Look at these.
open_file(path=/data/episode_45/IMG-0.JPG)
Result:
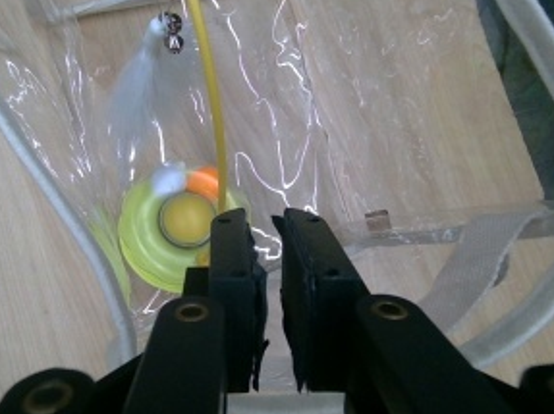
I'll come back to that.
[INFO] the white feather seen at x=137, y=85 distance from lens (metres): 0.310
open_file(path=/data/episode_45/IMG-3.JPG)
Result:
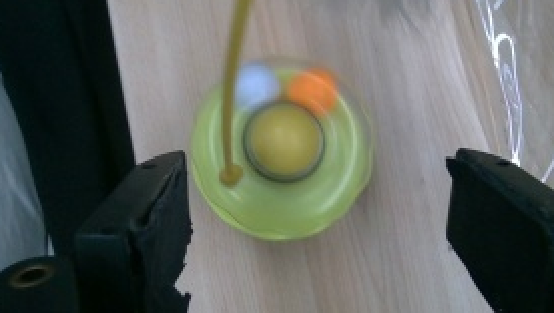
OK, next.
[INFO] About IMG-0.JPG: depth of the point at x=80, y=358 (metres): 0.281
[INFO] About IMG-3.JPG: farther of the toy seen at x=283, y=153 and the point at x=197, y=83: point at x=197, y=83
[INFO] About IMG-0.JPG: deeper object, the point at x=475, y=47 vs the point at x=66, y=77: point at x=475, y=47
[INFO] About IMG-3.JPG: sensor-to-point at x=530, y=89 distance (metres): 0.270
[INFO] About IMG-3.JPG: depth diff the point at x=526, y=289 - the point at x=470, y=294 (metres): -0.179
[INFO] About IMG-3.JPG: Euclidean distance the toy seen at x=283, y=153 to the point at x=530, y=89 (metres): 0.171
